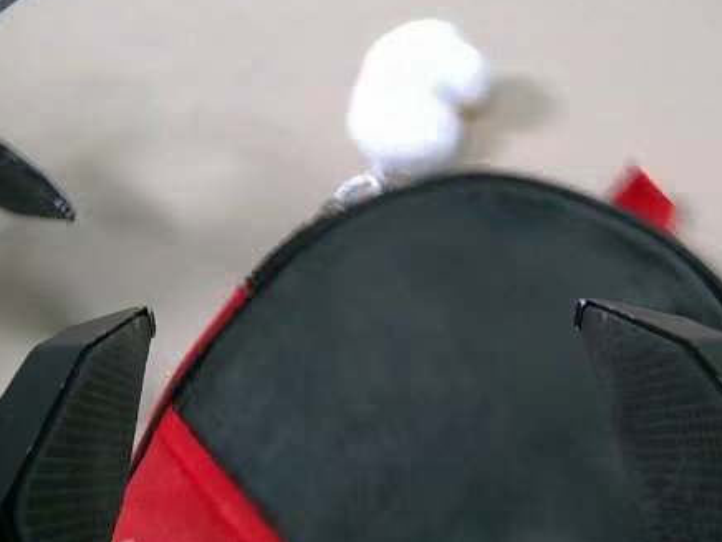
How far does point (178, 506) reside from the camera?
8.04 inches

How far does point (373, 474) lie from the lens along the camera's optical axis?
0.648 ft

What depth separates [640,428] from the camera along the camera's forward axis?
9.2cm

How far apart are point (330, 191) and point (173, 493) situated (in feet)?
0.476

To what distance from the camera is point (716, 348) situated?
0.081 metres

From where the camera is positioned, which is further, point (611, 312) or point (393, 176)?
point (393, 176)

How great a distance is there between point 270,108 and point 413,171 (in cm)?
10.9

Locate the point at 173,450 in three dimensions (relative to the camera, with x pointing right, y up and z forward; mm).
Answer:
(-64, -61, 217)

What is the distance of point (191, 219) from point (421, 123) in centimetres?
11.5

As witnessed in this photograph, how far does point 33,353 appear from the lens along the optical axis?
0.248 feet

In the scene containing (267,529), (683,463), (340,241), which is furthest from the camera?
(340,241)

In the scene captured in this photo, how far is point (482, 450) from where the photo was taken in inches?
7.62

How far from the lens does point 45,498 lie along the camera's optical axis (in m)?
0.061

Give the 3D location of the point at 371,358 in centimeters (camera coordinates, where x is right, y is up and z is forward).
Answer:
(0.3, -3.0, 22.2)

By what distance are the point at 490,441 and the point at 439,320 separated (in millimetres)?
46

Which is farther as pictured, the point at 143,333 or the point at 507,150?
the point at 507,150

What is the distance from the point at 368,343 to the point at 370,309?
0.014 meters

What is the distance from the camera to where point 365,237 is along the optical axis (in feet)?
0.828

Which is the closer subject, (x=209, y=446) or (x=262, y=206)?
(x=209, y=446)

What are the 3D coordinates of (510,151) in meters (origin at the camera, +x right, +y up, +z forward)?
(0.062, 0.050, 0.282)

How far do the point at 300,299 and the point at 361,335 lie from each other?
3.0 centimetres

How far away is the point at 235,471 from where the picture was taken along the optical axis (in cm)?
20.9

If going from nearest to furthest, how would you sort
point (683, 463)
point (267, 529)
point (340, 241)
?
point (683, 463), point (267, 529), point (340, 241)
